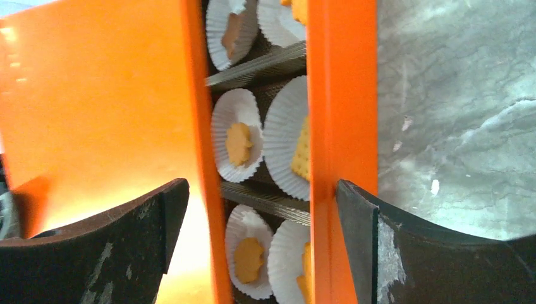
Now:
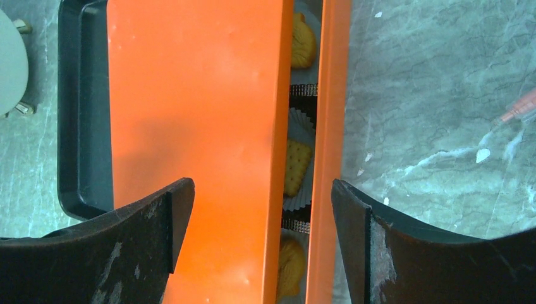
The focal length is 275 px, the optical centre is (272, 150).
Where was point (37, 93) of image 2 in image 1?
hidden
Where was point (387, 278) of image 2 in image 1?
on the gripper
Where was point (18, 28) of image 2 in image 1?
hidden
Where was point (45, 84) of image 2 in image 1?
hidden
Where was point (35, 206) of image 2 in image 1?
hidden
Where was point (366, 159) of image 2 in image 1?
[403, 128]
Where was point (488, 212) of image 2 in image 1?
out of view
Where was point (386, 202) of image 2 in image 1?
[436, 187]
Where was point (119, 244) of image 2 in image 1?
on the gripper
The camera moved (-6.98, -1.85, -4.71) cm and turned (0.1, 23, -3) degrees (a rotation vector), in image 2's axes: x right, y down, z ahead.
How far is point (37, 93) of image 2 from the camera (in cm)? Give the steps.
Same point in image 1: hidden, so can't triangulate
Depth by eye ≈ 50.8 cm
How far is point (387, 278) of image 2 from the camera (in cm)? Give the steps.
Same point in image 1: it moves with the camera, so can't triangulate
Depth by eye ≈ 8.1 cm
